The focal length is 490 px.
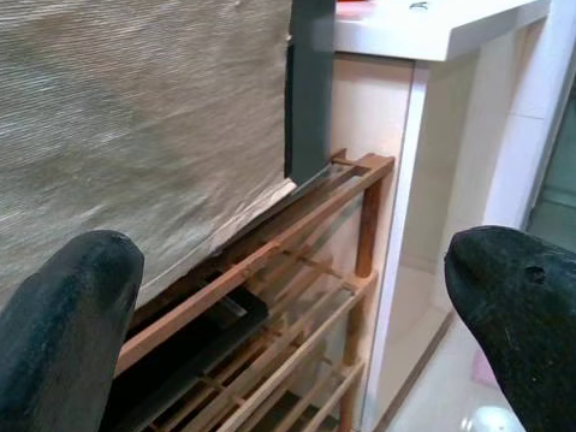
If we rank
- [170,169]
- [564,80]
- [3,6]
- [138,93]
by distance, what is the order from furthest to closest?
[564,80] > [170,169] > [138,93] > [3,6]

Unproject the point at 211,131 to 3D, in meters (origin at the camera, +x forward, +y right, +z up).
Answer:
(0.346, -0.058, 0.061)

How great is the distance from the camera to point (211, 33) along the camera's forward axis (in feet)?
1.033

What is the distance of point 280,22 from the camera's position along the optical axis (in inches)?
14.70

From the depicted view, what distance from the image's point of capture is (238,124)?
372 mm

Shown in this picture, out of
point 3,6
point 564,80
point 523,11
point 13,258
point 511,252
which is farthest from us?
point 564,80

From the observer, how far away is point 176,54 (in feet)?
0.968

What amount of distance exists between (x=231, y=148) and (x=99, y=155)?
0.123 m

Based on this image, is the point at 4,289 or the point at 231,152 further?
the point at 231,152

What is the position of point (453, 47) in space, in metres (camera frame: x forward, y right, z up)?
(0.554, 0.185, 0.190)

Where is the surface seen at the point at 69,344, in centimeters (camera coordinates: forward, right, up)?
(6.5, -3.1, -1.8)

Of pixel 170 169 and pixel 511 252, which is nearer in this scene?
pixel 511 252

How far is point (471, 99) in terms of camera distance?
0.775 metres

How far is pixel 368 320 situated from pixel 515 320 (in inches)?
29.17

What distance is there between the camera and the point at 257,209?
1.415 ft

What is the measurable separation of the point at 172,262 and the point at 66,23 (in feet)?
0.588

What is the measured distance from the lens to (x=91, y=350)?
75 millimetres

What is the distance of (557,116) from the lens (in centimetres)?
104.0

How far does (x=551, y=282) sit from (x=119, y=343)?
0.076 metres

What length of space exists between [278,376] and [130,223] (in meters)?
0.343

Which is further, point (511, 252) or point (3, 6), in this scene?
point (3, 6)

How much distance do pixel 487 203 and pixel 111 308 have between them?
1.167m

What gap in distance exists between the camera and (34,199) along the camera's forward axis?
0.799 feet
